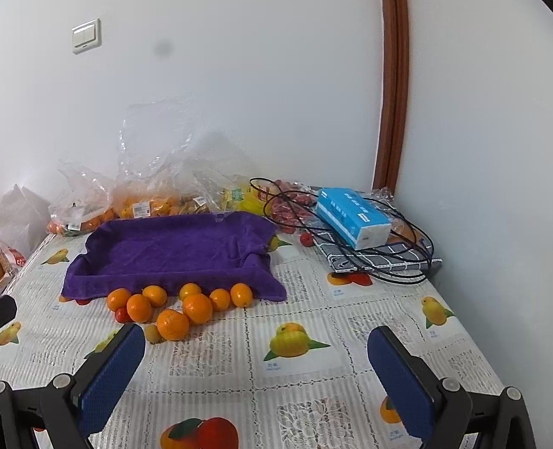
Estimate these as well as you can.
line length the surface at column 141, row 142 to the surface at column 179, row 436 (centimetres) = 51
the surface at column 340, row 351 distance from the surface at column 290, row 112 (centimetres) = 57
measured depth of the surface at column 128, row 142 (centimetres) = 44
